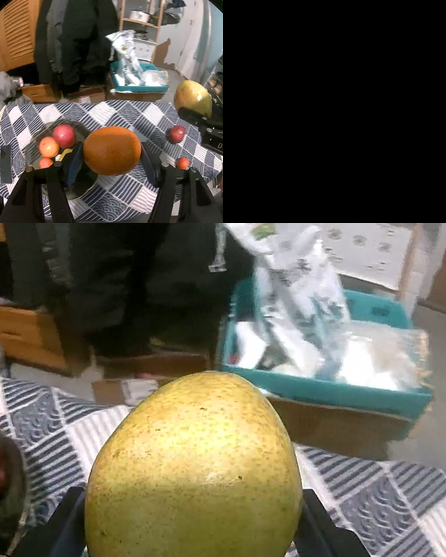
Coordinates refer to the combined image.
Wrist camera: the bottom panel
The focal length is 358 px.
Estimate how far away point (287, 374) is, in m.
0.554
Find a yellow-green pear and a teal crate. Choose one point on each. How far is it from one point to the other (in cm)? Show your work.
Yellow-green pear: at (194, 499), depth ≈ 8.0 cm
Teal crate: at (366, 394), depth ≈ 49.1 cm
Offset in the image plane ≈ 26.6 cm
Depth offset = 49.1 - 8.0 = 41.1 cm
Straight-line distance = sqrt(offset in the image plane^2 + depth offset^2) = sqrt(26.6^2 + 41.1^2) = 49.0 cm
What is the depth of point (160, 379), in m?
0.794
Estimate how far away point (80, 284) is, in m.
0.582
